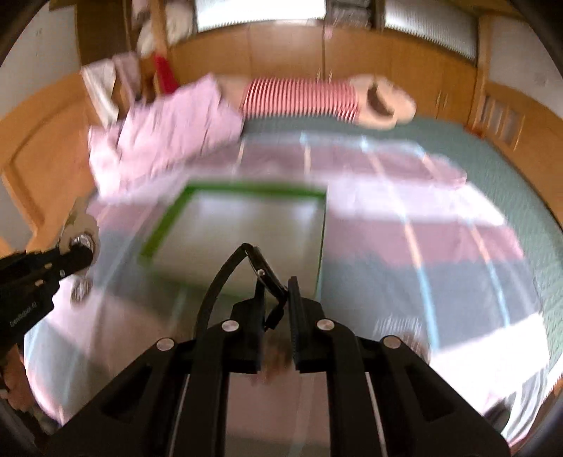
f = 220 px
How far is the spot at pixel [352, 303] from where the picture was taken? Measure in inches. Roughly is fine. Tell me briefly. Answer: Depth: 11 inches.
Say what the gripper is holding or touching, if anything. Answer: Nothing that can be seen
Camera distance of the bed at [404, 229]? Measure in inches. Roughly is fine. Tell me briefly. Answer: Approximately 15 inches.
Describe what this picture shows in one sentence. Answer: A black gripper is above a bed with a striped, multicoloured cover, on which lie a white rectangular item with a green edge, a crumpled pink cloth and some pillows.
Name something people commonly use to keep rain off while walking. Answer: An umbrella
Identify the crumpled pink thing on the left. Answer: It is a piece of soft pink fabric, such as a blanket or a garment.
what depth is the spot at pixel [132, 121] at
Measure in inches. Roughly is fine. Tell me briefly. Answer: Approximately 21 inches.
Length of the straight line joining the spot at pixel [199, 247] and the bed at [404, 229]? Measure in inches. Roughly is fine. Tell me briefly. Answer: approx 16 inches
